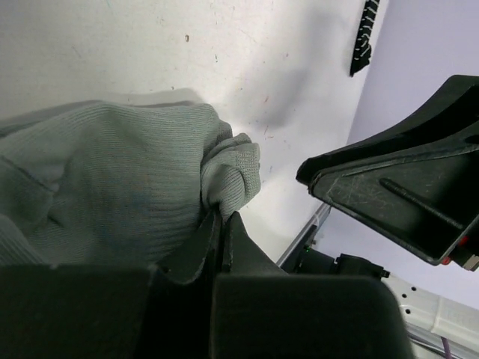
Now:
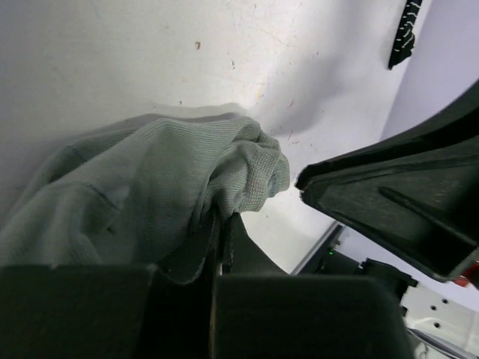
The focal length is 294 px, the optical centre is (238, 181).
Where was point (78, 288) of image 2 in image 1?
on the gripper
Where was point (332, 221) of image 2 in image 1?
[307, 221]
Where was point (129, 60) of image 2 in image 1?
[132, 45]
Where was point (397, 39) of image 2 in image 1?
[355, 48]
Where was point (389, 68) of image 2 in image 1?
[351, 75]
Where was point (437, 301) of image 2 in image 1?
[407, 289]
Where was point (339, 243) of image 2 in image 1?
[314, 242]
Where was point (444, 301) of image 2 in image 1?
[413, 288]
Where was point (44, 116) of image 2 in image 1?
[63, 88]
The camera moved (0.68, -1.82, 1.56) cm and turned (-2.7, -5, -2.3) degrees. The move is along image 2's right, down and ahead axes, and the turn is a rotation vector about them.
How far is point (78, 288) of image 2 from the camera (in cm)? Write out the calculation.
Match in image 1: it moves with the camera, so can't triangulate
Estimated depth: about 3.3 cm
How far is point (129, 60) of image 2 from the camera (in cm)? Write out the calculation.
Match in image 1: (132, 45)
Lens distortion: small
With the camera's turn undone = (132, 45) rotated by (2.7, 5, 2.3) degrees = (164, 28)
Parallax in x = 164 - 129 = 35 px
Pixels from centre = 164 - 238 = -74 px
Depth = (focal length * move right - pixels from centre * move ahead) / parallax = (294 * 0.68 - (-74) * 1.56) / 35 = (199.92 - (-115.44)) / 35 = 315.36 / 35 = 9.0 cm
